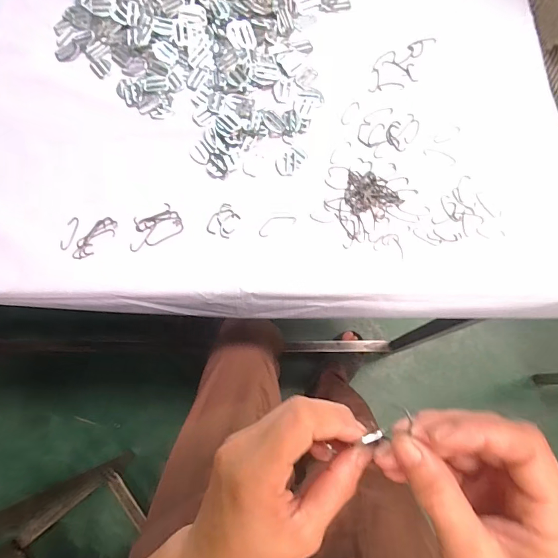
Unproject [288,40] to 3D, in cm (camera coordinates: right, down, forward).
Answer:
(1.3, -32.3, 51.3)

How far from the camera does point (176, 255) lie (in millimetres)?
426

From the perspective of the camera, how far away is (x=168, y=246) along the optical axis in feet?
1.410

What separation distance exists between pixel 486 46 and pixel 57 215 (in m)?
0.588

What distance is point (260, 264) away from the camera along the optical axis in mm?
423

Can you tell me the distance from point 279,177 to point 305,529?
361 mm

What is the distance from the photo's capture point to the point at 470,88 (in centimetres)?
48.3

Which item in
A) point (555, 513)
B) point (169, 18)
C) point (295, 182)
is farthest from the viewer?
point (169, 18)

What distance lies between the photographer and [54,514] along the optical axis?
3.001ft

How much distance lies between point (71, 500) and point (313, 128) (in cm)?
102.5

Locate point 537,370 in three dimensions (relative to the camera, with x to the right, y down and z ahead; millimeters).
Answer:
(805, 284, 1183)

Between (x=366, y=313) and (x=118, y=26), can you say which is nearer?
(x=366, y=313)

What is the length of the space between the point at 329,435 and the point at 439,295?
0.883 feet

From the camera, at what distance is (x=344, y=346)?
103.5cm

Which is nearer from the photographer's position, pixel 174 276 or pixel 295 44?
pixel 174 276

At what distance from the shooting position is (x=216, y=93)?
0.486 metres

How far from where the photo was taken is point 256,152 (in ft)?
1.518

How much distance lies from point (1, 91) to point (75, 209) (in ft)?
0.680

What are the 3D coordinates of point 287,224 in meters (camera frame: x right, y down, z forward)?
(0.010, -0.063, 0.435)

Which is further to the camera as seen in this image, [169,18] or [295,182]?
[169,18]

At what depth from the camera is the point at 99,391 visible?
1.240 metres

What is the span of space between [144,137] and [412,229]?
13.58 inches

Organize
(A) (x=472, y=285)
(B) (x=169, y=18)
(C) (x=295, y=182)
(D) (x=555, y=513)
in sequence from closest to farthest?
(D) (x=555, y=513)
(A) (x=472, y=285)
(C) (x=295, y=182)
(B) (x=169, y=18)
